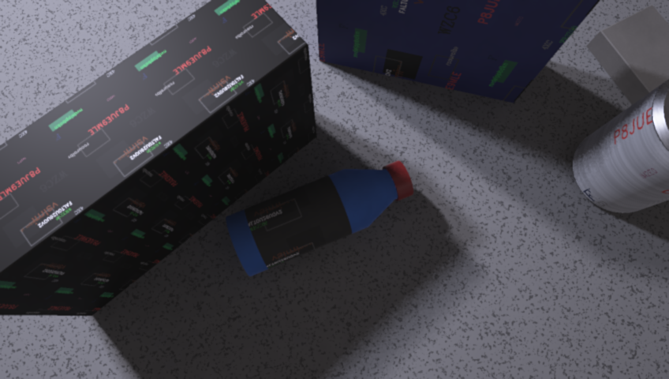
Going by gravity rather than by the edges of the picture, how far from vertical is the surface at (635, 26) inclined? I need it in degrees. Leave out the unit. 90
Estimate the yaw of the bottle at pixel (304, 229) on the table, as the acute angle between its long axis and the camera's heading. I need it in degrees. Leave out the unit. 66
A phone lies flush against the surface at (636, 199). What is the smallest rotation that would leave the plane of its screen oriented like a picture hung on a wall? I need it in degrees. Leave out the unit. 0
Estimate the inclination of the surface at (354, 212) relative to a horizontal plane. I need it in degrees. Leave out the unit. 34
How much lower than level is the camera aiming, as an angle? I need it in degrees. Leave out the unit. 74
